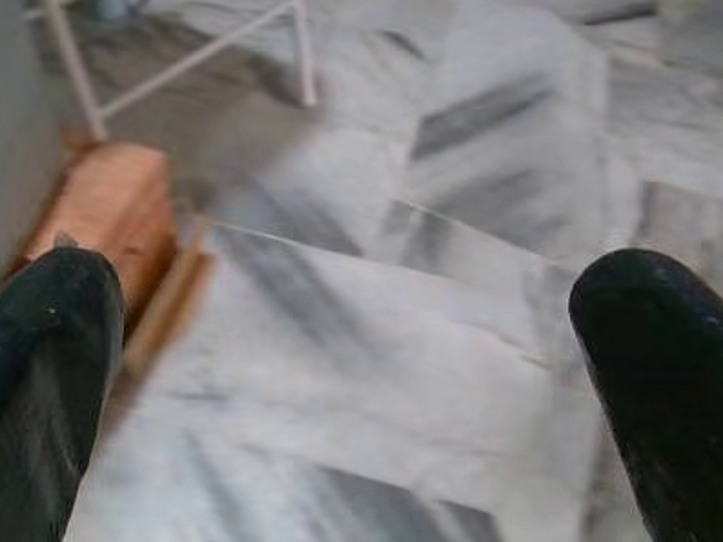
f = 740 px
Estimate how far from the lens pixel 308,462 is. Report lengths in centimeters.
86.3 cm
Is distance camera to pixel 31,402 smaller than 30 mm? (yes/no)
no
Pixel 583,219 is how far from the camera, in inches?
45.9 in
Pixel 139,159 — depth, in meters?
0.853 m
